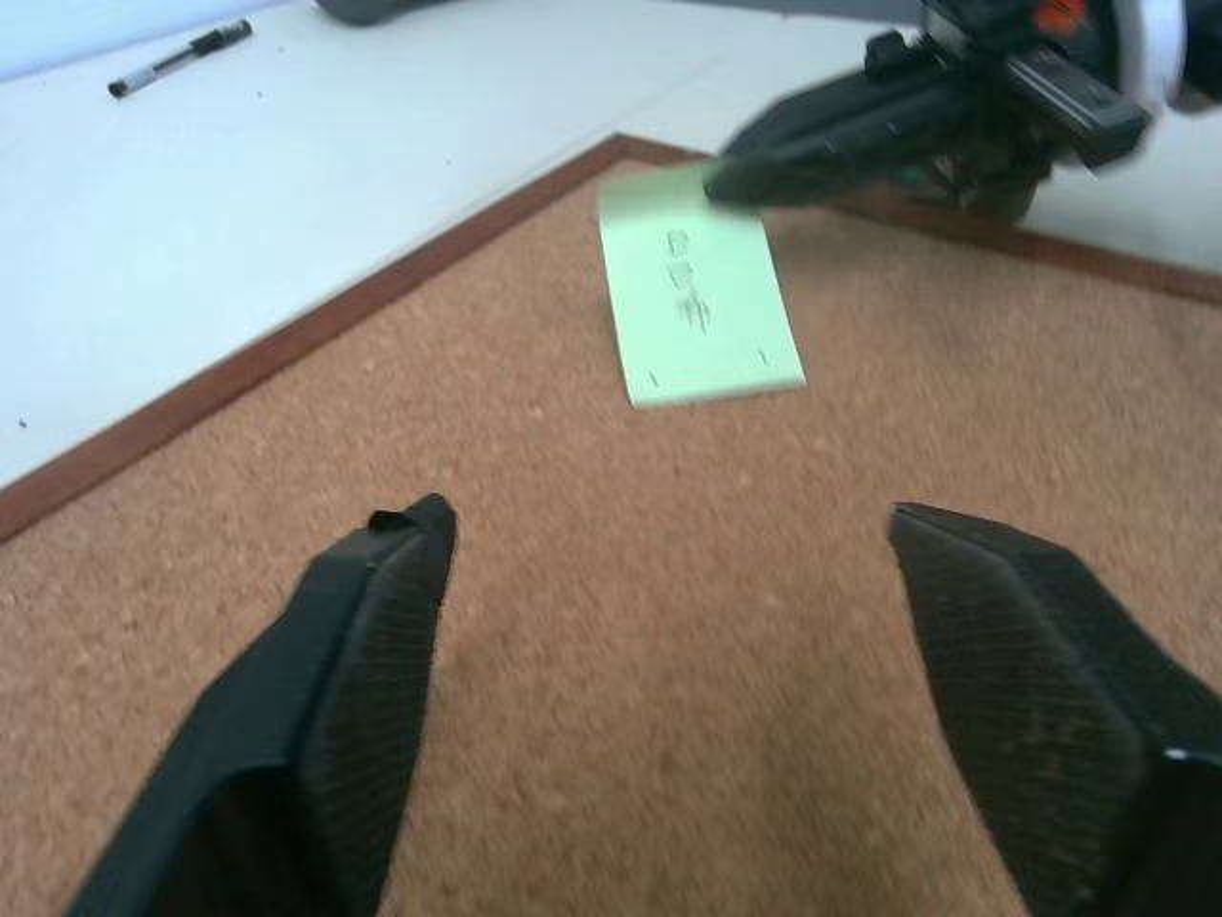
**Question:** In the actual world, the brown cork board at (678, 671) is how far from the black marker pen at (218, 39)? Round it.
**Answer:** Just about 58cm.

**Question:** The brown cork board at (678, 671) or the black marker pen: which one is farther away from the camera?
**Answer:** The black marker pen is farther.

